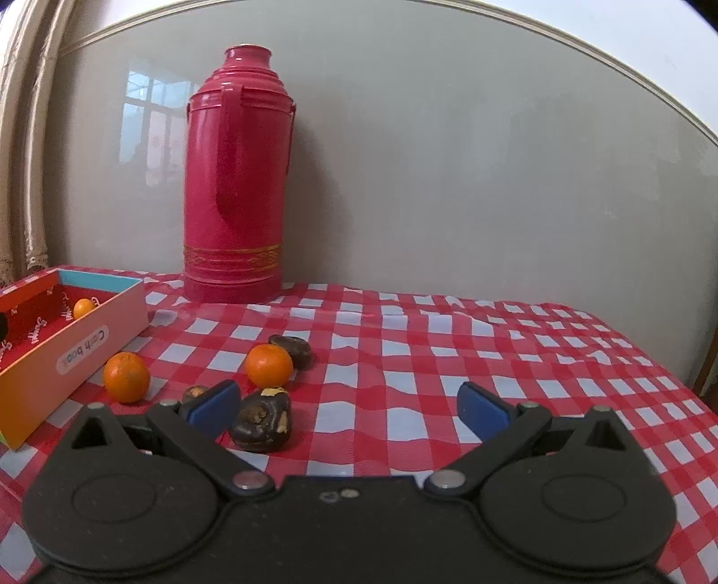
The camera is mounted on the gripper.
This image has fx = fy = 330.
What's the depth of point [349, 167] in this frame? Tell me briefly. Maybe 50.4 cm.
Distance, point [610, 435] to point [349, 167]? Tell me briefly. ~51.3 cm
Report the depth value at point [141, 307]. Tell me briefly. Depth: 32.2 cm.
Is point [183, 101] nearer the camera than point [101, 481], or is it the reverse? Answer in a sentence. Point [101, 481] is the nearer one.
am i right that point [409, 280] is further from camera than point [403, 378]
(yes/no) Yes.
Work out how far point [610, 435] is from the camera's viewpoint. Answer in a sentence. It's about 6.6 cm away.
Determine the distance from point [183, 101] to point [403, 378]. Tell me briefly. Close to 58.1 cm.
